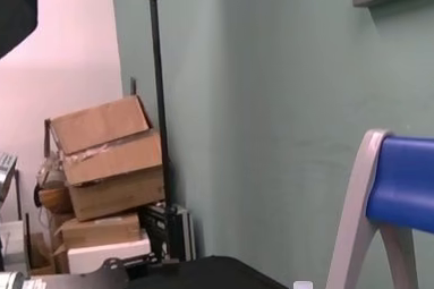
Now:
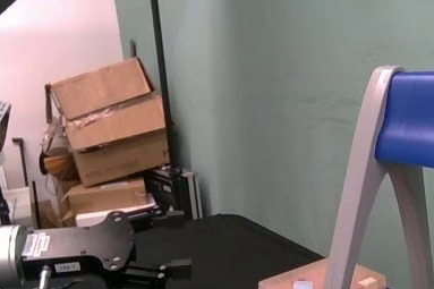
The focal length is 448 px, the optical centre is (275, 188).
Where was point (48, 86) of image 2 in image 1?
[47, 121]
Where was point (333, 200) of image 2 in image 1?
[326, 243]
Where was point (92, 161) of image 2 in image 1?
[87, 196]
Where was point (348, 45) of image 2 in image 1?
[343, 94]
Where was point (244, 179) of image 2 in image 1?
[238, 218]
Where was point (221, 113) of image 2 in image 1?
[217, 153]
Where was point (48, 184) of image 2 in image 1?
[41, 216]
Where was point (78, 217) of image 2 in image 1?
[70, 251]
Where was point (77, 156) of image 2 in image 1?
[73, 191]
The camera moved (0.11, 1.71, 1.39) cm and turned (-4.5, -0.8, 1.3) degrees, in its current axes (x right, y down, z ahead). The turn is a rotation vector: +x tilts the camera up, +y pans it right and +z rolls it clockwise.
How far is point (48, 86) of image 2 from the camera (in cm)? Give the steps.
Match in image 1: (47, 121)
Lens distortion: small
Corrected for the turn = (47, 121) rotated by (4.5, 0.8, -1.3) degrees = (50, 90)
Parallax in y = 90 - 86 = 4 px, too small to triangulate
Estimated depth: about 170.3 cm
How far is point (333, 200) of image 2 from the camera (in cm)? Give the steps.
Match in image 1: (326, 243)
Lens distortion: small
Corrected for the turn = (326, 243) rotated by (4.5, 0.8, -1.3) degrees = (333, 206)
Parallax in y = 206 - 200 = 6 px, too small to triangulate
Estimated depth: about 108.2 cm
